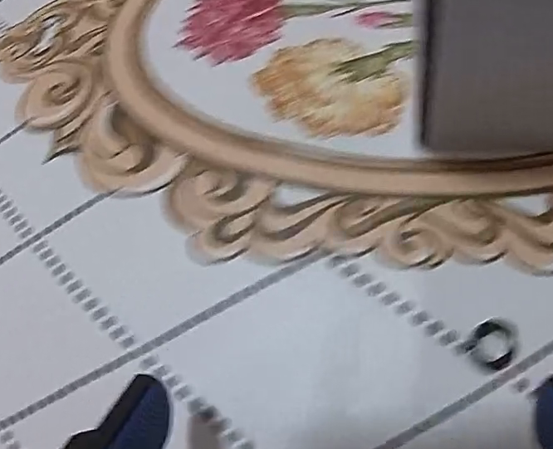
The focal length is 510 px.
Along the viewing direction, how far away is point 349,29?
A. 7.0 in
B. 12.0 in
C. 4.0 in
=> A
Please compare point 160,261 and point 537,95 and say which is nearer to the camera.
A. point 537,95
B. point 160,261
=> A
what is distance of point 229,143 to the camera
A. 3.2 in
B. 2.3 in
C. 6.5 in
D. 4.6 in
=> C
